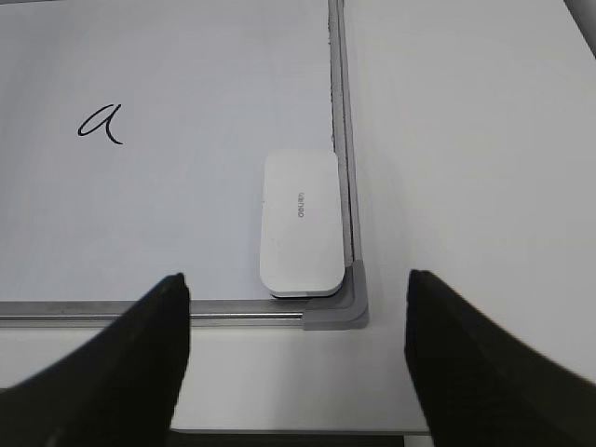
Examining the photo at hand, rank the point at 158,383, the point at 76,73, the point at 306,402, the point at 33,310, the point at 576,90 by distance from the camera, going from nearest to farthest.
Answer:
the point at 158,383
the point at 306,402
the point at 33,310
the point at 576,90
the point at 76,73

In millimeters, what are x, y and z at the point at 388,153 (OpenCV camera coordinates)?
(81, -49, 420)

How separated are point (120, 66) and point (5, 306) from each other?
0.281 m

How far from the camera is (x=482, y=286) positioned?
34.2 centimetres

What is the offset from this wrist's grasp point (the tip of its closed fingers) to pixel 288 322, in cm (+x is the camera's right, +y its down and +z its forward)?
(-0.7, 5.9, 21.1)

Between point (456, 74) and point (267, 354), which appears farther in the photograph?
point (456, 74)

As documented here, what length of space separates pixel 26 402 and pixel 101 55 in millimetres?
533

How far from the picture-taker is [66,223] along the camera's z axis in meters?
0.395

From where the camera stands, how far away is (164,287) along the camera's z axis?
0.354 feet

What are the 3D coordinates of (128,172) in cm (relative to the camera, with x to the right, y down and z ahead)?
(-15.8, -3.1, 42.3)

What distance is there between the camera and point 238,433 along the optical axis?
11.99 inches

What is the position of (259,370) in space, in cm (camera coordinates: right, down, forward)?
(-2.8, 11.4, 32.1)

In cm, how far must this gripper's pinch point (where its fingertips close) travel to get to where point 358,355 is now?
21.9

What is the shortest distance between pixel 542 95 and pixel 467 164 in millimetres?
118

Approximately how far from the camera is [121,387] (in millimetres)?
78

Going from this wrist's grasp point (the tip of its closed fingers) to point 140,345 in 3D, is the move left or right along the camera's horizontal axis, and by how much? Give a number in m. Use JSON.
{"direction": "left", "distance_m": 0.029}

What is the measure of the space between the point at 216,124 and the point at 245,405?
261 mm

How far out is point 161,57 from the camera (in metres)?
0.514

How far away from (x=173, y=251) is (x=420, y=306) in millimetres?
296

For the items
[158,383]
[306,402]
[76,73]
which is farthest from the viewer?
[76,73]

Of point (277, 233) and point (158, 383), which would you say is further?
point (277, 233)

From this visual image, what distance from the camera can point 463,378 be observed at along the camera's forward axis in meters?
0.085

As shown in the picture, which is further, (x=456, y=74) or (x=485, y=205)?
(x=456, y=74)

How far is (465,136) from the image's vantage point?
1.391ft

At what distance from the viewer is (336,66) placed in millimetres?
486

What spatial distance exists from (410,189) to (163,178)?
0.724 ft

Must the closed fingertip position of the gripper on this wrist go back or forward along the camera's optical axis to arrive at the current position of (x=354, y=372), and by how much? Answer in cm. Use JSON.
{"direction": "forward", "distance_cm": 19.4}
